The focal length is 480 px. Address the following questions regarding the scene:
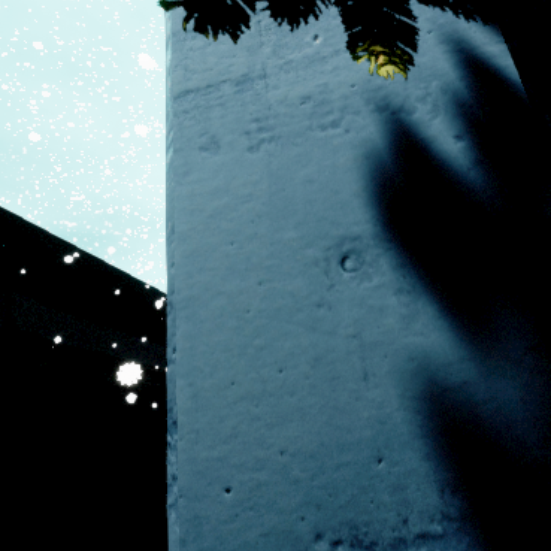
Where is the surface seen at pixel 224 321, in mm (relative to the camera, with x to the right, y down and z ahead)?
(-105, 99, 1099)

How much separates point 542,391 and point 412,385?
0.24m

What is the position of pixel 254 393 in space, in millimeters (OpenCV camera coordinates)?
(-37, 240, 1025)

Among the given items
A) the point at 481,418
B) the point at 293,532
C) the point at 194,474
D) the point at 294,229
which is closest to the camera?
the point at 481,418

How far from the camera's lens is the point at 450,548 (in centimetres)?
82

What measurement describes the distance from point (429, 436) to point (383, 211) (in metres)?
0.48

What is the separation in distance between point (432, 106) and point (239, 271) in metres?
0.61

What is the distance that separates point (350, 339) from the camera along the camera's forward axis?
0.99 m

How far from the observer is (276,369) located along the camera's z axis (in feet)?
3.36

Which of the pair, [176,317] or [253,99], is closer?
[176,317]

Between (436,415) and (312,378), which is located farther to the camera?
(312,378)

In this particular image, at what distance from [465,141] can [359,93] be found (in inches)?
12.1

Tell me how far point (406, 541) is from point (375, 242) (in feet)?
1.87

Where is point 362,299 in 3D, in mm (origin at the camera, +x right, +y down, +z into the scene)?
(187, 49, 1009)

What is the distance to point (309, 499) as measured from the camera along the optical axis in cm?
92

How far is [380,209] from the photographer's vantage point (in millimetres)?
1061

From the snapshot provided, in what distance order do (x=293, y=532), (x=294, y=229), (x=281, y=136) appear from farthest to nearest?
(x=281, y=136) > (x=294, y=229) > (x=293, y=532)

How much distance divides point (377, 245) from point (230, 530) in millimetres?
625

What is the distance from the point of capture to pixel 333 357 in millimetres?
992

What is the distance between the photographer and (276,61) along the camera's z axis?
130 centimetres

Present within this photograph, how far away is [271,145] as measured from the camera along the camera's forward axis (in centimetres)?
121

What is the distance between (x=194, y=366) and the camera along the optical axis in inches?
42.8

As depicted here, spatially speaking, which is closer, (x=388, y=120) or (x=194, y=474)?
(x=194, y=474)
